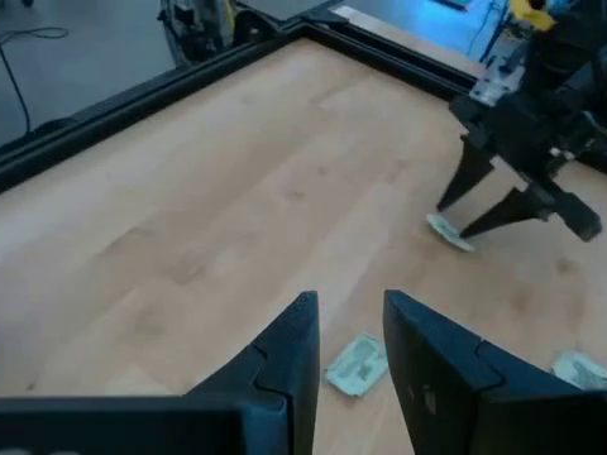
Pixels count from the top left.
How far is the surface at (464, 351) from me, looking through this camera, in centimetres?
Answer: Roughly 6.9 centimetres from the viewpoint.
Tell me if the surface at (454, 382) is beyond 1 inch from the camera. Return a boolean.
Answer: True
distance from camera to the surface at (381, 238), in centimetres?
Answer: 38.8 centimetres from the camera.
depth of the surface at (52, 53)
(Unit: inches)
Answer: The depth is 78.7 inches.
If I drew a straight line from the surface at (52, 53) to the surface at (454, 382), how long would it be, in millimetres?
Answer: Around 2458 millimetres.
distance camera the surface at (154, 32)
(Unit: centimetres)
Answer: Roughly 229.7 centimetres from the viewpoint.
